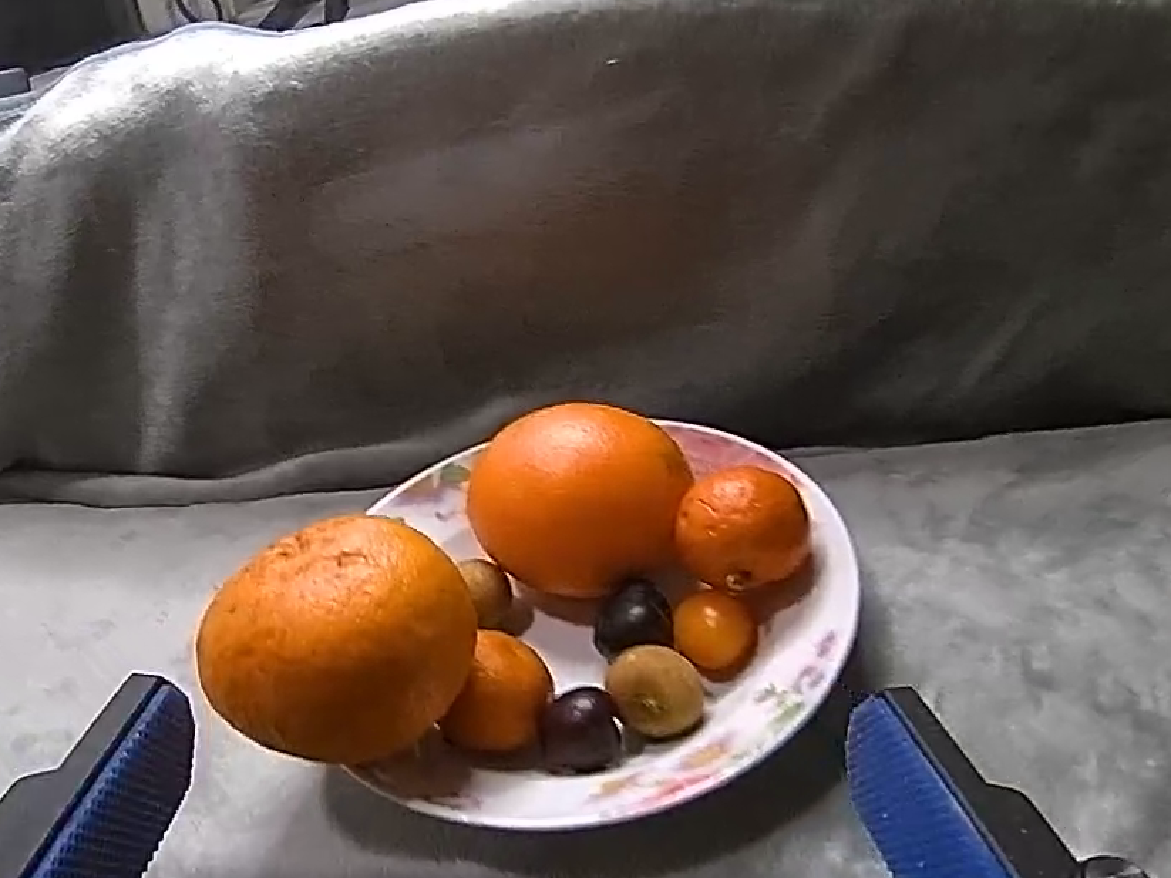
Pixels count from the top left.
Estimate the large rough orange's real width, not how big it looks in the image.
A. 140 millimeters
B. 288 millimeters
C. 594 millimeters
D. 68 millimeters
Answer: D.
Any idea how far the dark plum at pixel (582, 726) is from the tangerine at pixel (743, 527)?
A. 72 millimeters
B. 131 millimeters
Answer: A.
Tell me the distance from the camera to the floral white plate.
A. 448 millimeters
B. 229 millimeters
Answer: B.
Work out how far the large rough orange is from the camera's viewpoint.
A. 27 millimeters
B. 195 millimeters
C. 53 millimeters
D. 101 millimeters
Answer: B.
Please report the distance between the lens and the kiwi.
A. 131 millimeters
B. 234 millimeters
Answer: B.
